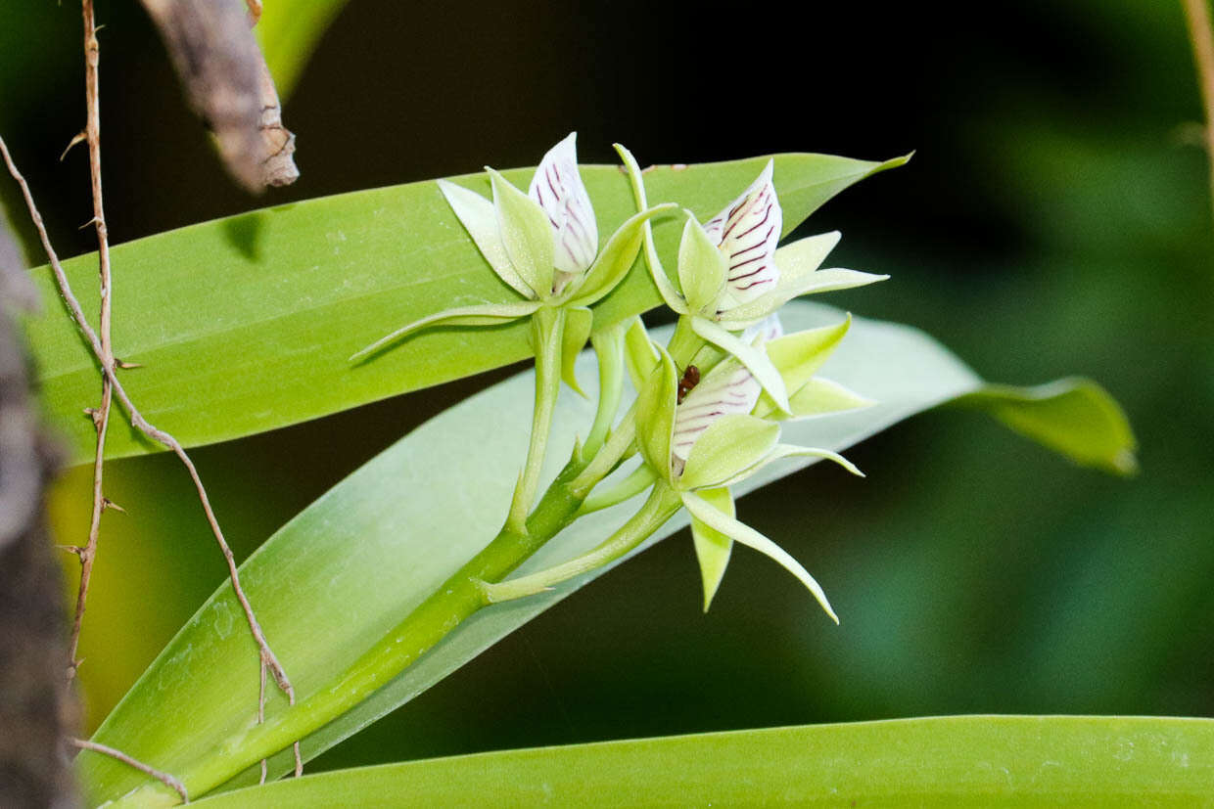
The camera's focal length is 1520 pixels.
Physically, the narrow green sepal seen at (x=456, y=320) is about 2.3cm in length.
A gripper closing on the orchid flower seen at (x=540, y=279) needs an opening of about 3.1cm.
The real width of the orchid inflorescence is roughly 5.8cm.
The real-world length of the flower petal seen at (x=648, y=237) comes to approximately 2.1cm.
